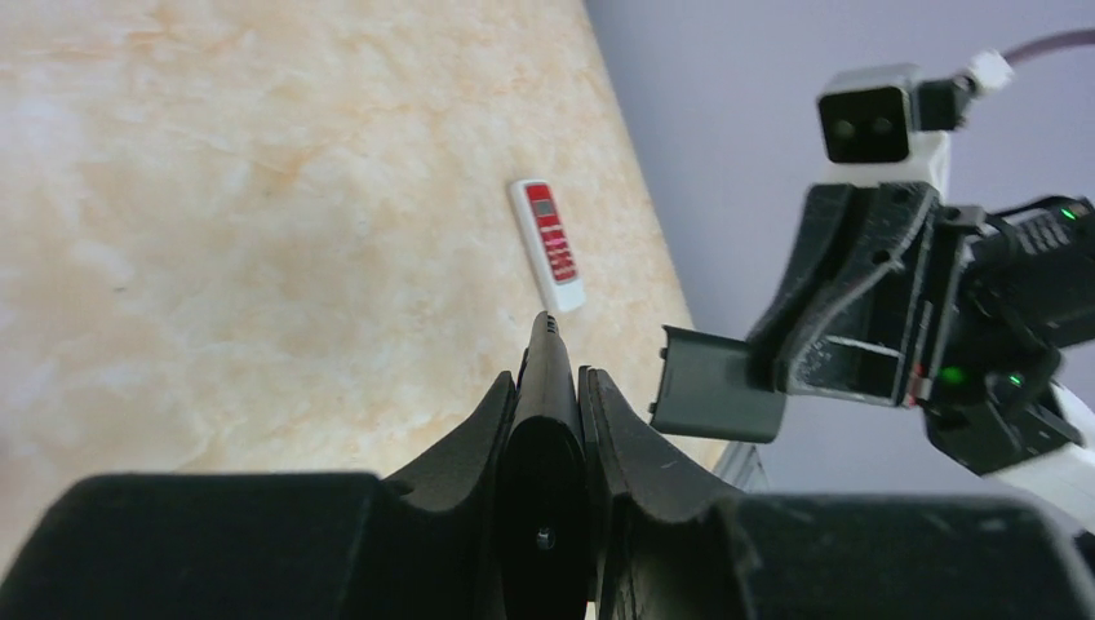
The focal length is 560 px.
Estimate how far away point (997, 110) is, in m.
0.615
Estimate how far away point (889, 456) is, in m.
0.780
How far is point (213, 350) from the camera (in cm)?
29.8
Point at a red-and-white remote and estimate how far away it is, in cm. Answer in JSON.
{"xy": [530, 193], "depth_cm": 53.6}
